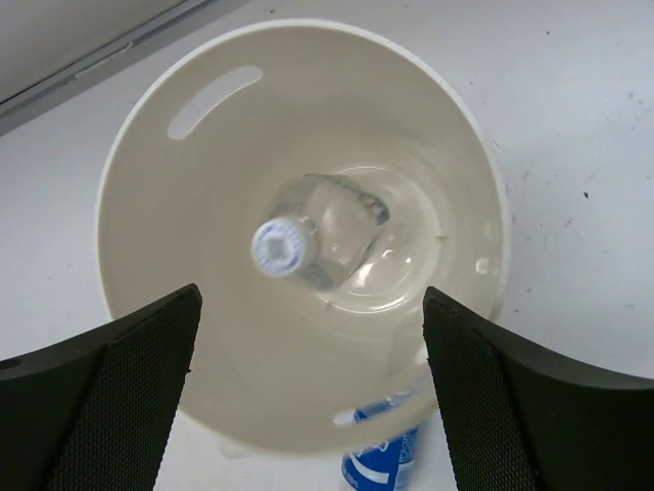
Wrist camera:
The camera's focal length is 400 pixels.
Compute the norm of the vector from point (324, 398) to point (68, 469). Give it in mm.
approx. 160 millimeters
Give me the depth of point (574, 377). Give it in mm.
approx. 68 millimeters
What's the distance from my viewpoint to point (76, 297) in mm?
approx. 504 millimeters
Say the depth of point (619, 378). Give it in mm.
approx. 70 millimeters
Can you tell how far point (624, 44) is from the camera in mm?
approx. 353 millimeters
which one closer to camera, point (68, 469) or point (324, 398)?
point (68, 469)
